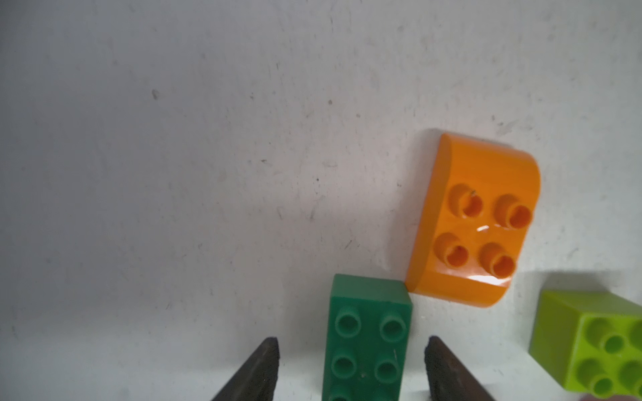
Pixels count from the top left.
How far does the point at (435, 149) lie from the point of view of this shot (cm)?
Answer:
9.1
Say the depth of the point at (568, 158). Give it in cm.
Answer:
8.9
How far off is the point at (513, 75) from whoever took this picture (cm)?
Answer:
8.5
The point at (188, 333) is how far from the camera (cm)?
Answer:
11.0
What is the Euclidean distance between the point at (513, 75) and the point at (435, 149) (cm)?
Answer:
3.7
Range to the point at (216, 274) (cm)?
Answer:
10.4
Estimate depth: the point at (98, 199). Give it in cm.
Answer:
10.0
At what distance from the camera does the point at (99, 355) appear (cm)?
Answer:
11.3
